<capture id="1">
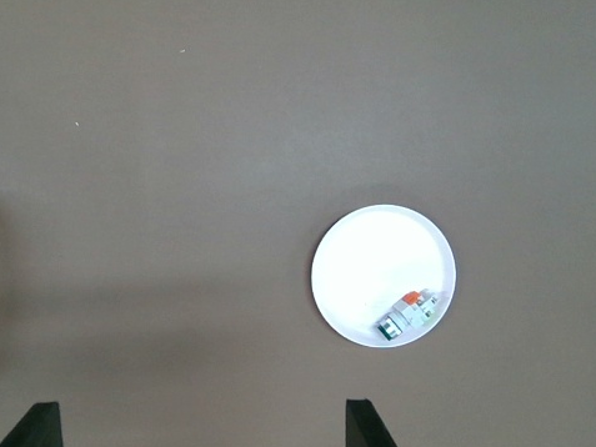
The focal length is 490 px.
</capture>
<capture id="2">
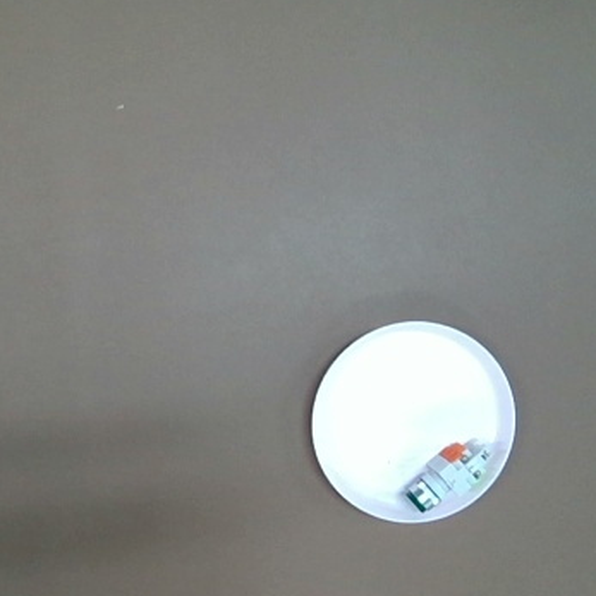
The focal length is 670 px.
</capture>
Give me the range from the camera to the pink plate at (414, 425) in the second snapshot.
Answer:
61.6 centimeters
